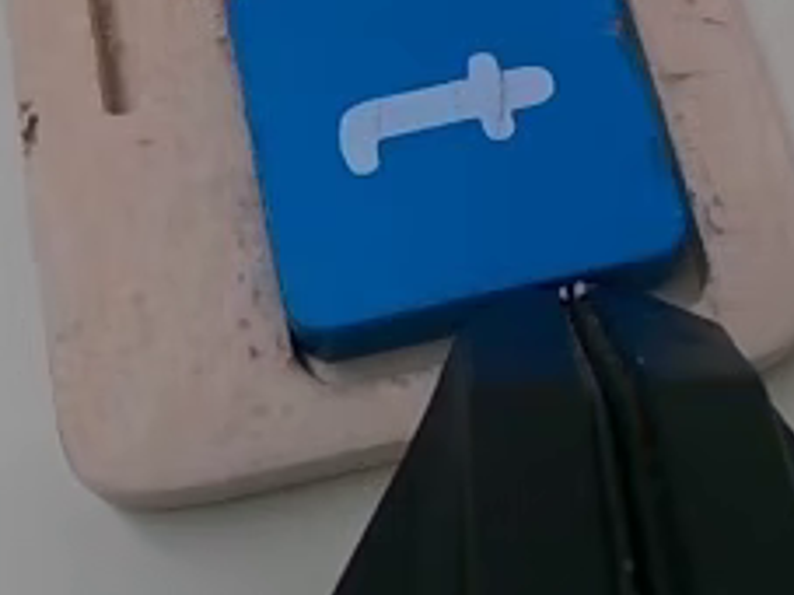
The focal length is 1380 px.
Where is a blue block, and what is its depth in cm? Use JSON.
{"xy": [452, 110], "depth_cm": 11.2}
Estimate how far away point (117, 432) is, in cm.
10.9
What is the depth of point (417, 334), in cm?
10.8
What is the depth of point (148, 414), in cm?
10.9
